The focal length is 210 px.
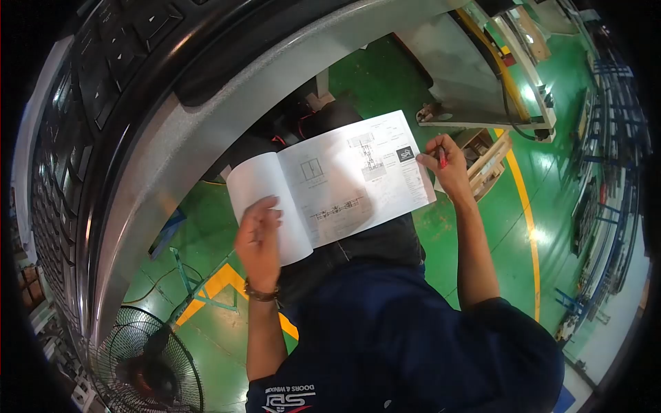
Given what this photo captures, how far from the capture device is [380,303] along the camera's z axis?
0.283 m

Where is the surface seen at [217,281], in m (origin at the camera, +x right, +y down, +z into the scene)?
(-0.809, 0.500, 1.219)

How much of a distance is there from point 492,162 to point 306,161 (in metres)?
1.166

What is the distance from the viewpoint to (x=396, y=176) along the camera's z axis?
423mm

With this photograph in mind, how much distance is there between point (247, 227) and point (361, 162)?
24.9 cm

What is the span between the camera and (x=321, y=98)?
0.892 m

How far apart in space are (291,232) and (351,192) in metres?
0.142

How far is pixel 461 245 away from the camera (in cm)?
36.8

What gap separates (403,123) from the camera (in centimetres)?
41.5

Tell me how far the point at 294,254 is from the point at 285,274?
0.305 feet

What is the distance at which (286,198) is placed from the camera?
1.307 ft

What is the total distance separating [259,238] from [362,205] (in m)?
0.214

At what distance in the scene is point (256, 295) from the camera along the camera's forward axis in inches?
12.45

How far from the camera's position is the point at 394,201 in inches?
16.74

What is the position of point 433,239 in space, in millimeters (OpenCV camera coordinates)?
(619, 196, 1238)

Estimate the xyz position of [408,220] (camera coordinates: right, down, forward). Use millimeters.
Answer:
(164, 27, 465)

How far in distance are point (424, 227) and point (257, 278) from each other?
3.825ft

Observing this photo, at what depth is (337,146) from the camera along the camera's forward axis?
16.09 inches
